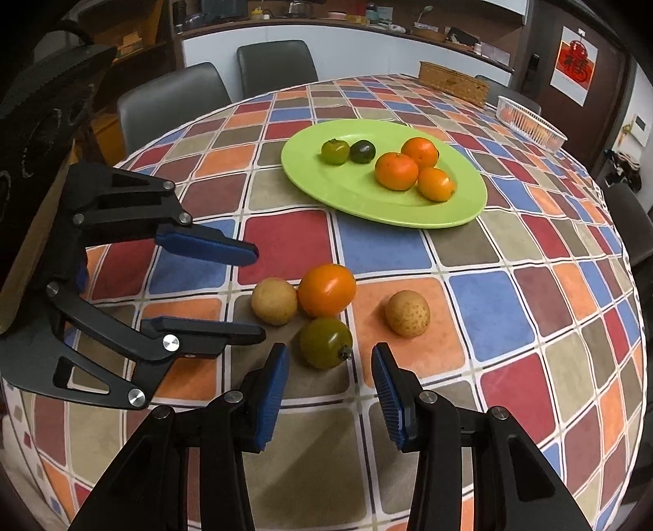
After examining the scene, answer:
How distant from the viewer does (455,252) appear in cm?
18.9

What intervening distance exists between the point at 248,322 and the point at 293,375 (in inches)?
1.72

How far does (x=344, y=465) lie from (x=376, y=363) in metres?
0.060

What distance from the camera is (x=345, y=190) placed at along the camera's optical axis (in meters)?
0.208

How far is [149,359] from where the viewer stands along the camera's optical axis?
75 mm

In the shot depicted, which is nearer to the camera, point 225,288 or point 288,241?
point 225,288

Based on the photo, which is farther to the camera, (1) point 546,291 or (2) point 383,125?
(2) point 383,125

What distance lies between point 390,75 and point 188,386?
1073 mm

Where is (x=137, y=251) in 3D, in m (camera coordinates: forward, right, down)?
(0.178, -0.175, -0.027)

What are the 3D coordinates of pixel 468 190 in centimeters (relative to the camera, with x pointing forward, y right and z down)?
(21.7, 14.0, -9.2)

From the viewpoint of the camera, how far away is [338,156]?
9.03 inches

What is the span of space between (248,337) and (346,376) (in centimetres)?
5.8

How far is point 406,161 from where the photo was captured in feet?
0.661

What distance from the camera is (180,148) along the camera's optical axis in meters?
0.292

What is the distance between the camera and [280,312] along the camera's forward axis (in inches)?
5.31

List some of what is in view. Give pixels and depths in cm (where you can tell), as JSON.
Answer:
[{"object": "green tomato", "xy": [325, 342], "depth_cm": 12.2}, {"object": "counter", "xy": [367, 51]}, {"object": "green plate", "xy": [318, 180], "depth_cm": 20.9}]

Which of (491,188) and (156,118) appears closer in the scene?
(491,188)

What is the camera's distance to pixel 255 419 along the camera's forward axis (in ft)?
0.231
